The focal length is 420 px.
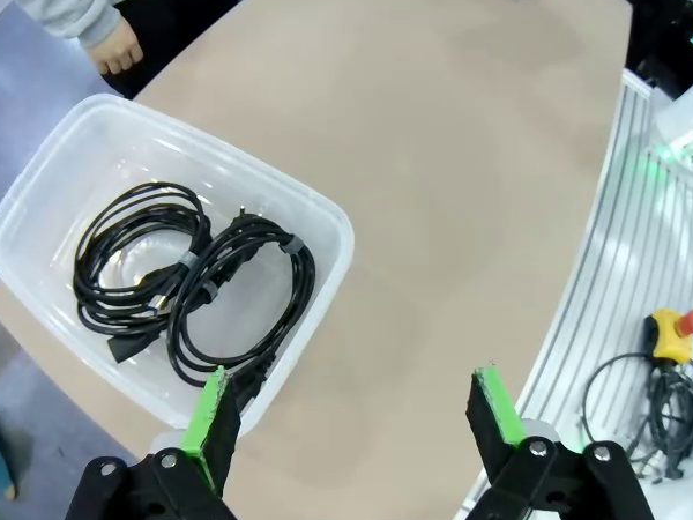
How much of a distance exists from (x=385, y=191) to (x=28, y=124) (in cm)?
197.8

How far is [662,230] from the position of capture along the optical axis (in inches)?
25.87

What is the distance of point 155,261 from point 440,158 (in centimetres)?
34.7

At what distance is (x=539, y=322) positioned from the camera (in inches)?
16.88

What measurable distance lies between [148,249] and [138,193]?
6.1cm

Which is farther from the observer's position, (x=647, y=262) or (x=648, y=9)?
(x=648, y=9)

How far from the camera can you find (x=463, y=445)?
38.3 cm

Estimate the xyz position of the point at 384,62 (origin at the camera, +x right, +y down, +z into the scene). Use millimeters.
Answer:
(51, -271, 533)

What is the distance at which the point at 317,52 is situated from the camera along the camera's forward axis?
0.532m

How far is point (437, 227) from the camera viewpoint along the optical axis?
0.457 metres

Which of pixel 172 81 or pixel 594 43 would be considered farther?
pixel 594 43

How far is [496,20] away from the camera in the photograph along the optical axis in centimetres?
59.0

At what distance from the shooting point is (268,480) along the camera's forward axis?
0.361 metres

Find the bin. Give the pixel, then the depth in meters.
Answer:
(54, 195), 0.370 meters

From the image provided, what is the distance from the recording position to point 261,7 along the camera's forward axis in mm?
562

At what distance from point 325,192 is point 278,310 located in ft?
0.461

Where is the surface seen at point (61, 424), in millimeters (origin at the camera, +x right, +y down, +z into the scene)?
(-997, 563, 1143)

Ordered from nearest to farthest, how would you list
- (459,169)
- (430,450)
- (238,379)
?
(238,379)
(430,450)
(459,169)
